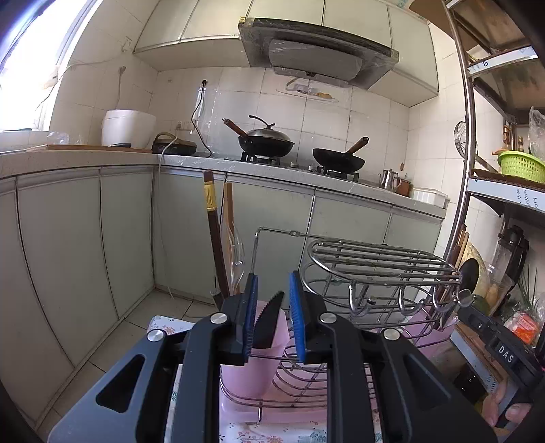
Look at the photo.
pixel (284, 215) observed depth	0.91 m.
pixel (280, 243) camera range	0.94 m.
depth at pixel (206, 103)	1.29 m.
